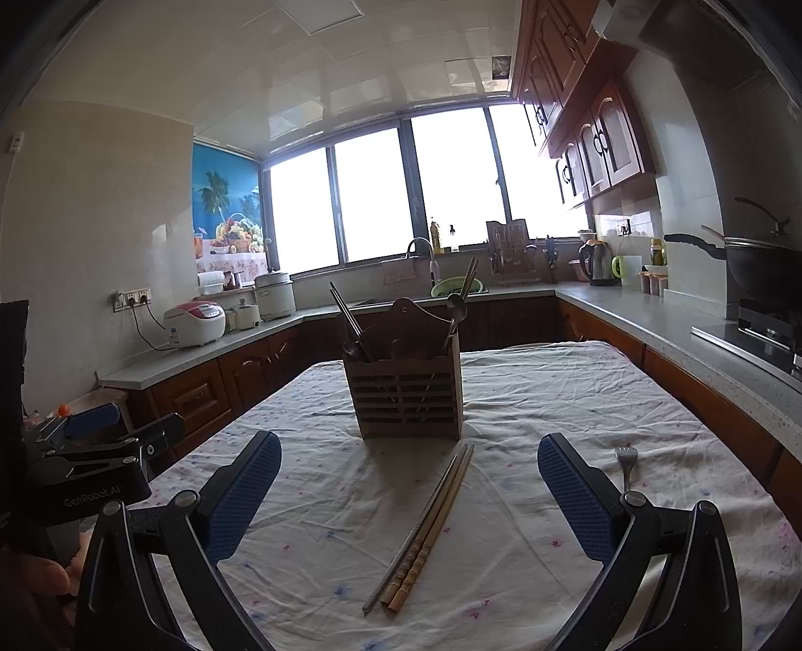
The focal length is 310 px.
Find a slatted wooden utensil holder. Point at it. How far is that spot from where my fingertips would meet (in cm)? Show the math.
Where the fingertips would meet: at (410, 428), depth: about 12.9 cm
Slatted wooden utensil holder: at (399, 396), depth: about 39.5 cm
Forward = object depth - fingertip depth = 39.5 - 12.9 = 26.6 cm
Right of the fingertips: about -1.1 cm
Down from the fingertips: about 3.2 cm
Straight-line distance = sqrt(forward^2 + right^2 + down^2) = sqrt(26.6^2 + (-1.1)^2 + 3.2^2) = 26.8 cm
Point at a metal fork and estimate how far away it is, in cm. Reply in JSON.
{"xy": [627, 455], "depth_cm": 25.6}
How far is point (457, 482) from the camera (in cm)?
30.1
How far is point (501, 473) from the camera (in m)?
0.30
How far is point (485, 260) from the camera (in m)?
1.94
